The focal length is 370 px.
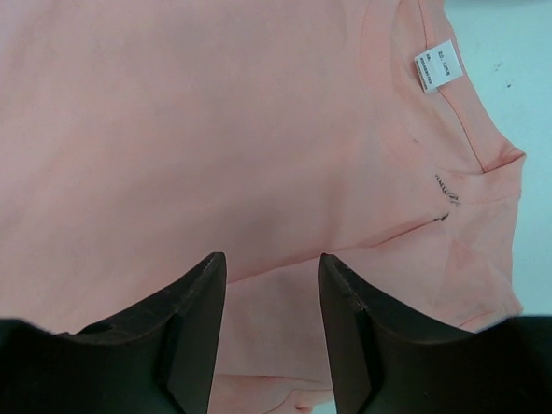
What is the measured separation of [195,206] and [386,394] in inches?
6.57

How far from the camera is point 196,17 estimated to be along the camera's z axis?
218 mm

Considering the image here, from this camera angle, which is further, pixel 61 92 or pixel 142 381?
pixel 61 92

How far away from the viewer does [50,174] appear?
0.19m

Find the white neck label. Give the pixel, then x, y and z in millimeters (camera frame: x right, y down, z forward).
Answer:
(438, 65), at (106, -92, 241)

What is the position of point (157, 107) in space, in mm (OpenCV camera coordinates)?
(-68, -57, 210)

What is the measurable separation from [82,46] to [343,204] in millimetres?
177

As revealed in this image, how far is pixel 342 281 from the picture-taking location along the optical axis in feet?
0.35

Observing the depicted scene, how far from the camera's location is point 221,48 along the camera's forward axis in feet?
0.72

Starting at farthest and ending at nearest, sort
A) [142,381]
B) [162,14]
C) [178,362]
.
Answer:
[162,14] > [178,362] > [142,381]

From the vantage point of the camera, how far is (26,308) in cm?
18.7

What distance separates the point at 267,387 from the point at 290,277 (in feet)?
0.21

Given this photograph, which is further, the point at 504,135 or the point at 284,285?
the point at 504,135

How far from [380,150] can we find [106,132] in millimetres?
168

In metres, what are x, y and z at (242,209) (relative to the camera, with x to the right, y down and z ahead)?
(-0.020, 0.002, 0.219)

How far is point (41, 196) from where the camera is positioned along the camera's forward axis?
192 millimetres

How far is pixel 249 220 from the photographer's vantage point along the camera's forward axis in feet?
0.72

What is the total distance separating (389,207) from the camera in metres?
0.24
